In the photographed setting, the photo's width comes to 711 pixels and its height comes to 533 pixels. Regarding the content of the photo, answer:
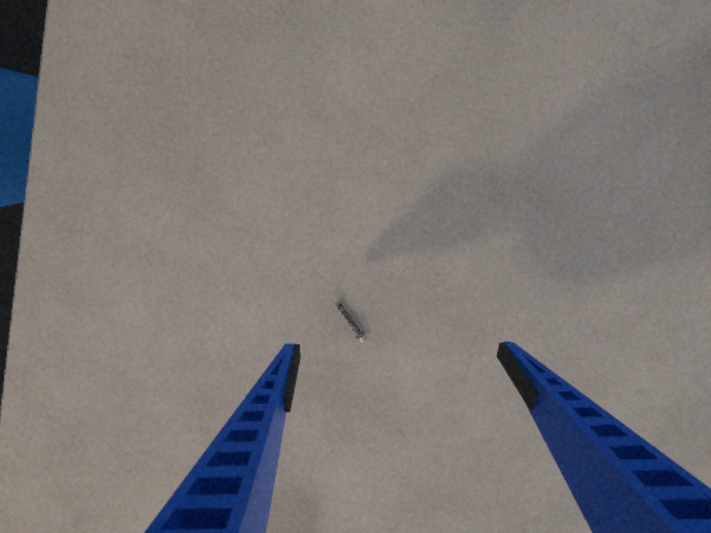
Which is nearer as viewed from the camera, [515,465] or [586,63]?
[586,63]

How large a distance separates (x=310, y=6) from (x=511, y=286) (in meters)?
0.15

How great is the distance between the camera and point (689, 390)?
0.690 ft

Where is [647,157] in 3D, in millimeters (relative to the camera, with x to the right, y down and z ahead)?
(136, -51, 158)

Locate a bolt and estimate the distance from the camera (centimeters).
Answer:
(352, 324), 17.1 centimeters

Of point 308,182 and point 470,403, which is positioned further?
point 470,403

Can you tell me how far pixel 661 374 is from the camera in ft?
0.67

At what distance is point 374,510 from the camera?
22.3cm

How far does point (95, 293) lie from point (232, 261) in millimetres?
66

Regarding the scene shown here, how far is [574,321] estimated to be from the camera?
0.609 feet

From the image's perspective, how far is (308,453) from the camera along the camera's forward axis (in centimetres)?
20.2

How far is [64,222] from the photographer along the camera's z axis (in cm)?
14.7

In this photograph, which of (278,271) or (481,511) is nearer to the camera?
(278,271)

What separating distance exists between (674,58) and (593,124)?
39 millimetres

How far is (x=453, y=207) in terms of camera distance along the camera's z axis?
6.24 inches

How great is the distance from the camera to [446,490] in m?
0.22

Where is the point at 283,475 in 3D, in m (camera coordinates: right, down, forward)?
(-0.043, 0.127, 0.207)

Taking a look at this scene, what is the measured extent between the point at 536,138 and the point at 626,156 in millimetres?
46
